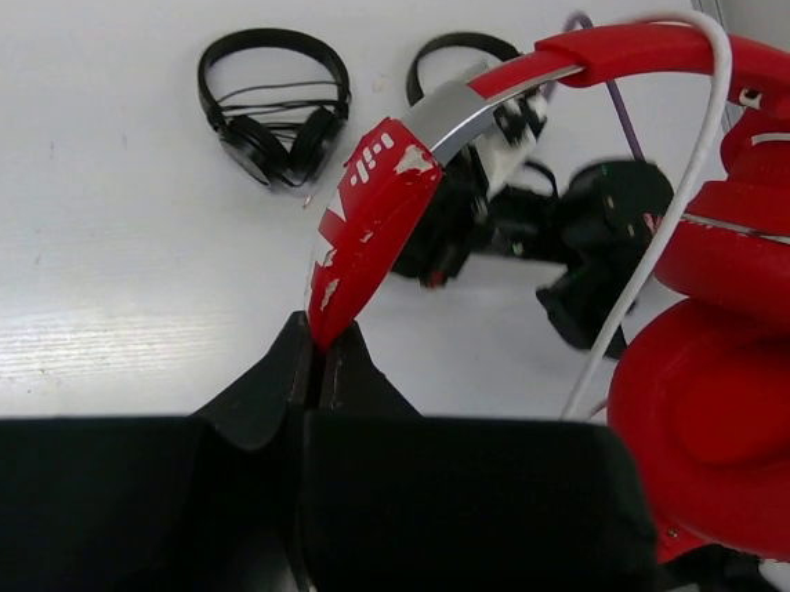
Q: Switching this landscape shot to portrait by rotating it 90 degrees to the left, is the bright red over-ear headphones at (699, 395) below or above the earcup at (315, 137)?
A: Above
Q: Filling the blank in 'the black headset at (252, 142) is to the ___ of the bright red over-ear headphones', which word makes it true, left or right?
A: Left
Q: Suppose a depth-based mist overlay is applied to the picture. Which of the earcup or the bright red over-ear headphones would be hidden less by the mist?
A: The bright red over-ear headphones
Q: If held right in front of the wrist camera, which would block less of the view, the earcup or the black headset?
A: The earcup
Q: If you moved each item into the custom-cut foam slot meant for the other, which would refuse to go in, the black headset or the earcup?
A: The black headset
